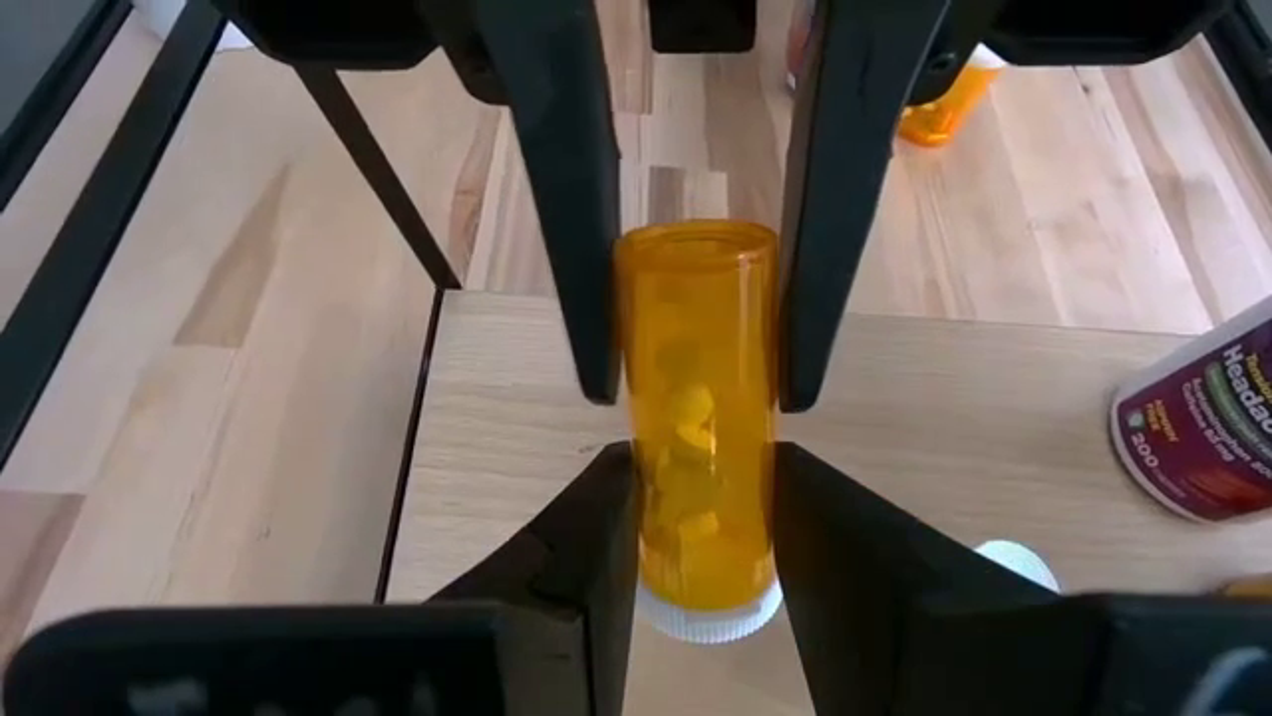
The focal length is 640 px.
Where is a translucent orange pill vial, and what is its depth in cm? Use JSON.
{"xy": [696, 265], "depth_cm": 8.7}
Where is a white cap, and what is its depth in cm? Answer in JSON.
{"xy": [690, 625], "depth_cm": 10.3}
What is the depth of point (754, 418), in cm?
9.5
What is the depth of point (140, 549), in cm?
24.0
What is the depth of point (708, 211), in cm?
33.7
